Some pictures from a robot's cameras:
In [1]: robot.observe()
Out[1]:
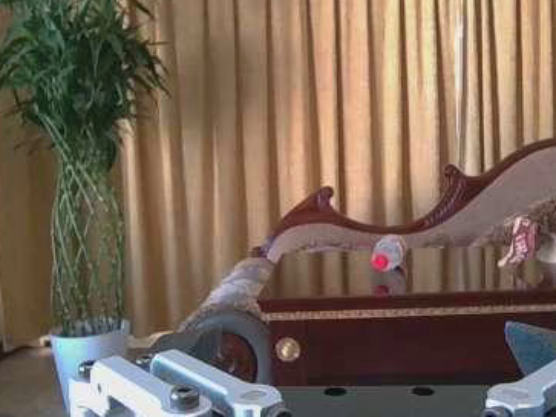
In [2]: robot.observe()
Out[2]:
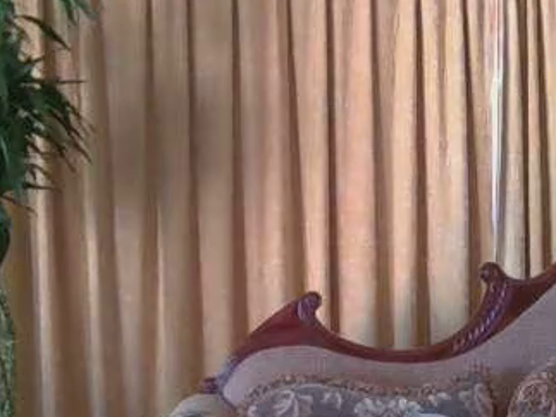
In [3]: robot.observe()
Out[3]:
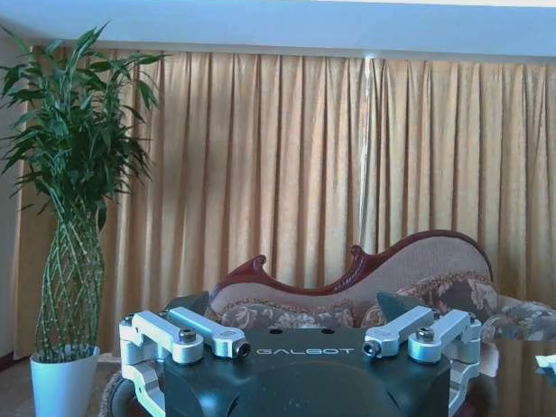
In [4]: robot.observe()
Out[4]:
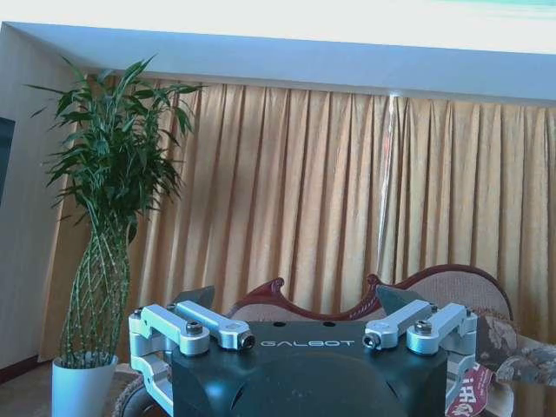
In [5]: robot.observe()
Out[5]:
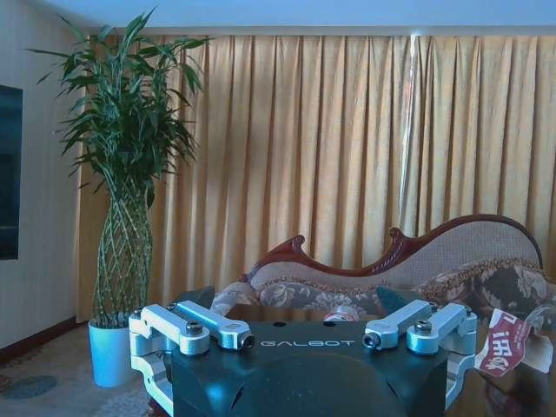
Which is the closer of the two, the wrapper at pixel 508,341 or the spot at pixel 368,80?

The wrapper at pixel 508,341.

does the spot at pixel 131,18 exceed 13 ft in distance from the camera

Nope.

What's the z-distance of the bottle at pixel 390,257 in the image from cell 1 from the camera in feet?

About 4.1 ft.

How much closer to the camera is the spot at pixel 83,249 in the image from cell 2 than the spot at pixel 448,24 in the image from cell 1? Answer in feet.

1.3 ft.

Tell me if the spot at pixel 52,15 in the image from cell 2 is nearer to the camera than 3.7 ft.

Nope.

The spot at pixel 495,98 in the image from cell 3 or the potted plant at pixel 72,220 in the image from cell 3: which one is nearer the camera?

The potted plant at pixel 72,220 in the image from cell 3.

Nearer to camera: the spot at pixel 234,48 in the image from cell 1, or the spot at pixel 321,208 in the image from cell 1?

The spot at pixel 321,208 in the image from cell 1.

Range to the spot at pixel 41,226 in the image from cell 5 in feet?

About 7.9 ft.

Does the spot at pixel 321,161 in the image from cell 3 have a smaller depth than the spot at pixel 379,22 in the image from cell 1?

Yep.

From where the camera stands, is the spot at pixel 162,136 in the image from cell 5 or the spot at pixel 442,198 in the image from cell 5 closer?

The spot at pixel 162,136 in the image from cell 5.

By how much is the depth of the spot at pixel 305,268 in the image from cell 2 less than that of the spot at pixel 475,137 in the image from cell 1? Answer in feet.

1.6 ft.

